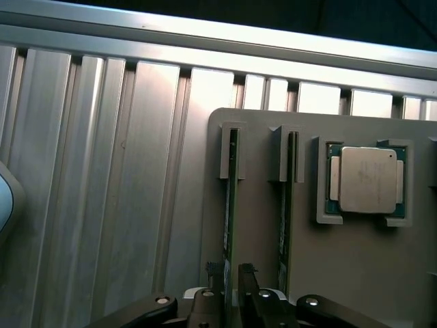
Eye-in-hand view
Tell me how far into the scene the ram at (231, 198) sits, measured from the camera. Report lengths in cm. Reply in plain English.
Relative to the camera, the ram at (231, 198) sits at a depth of 15.4 centimeters.

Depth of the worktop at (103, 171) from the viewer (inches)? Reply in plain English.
The depth of the worktop at (103, 171) is 7.6 inches.

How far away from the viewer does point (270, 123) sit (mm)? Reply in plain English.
The estimated depth of point (270, 123) from the camera is 189 millimeters.

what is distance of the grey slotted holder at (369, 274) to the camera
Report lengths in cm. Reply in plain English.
The distance between the lens and the grey slotted holder at (369, 274) is 18.4 centimeters.

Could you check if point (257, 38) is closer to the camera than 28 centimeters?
yes

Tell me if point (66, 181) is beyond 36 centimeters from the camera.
no

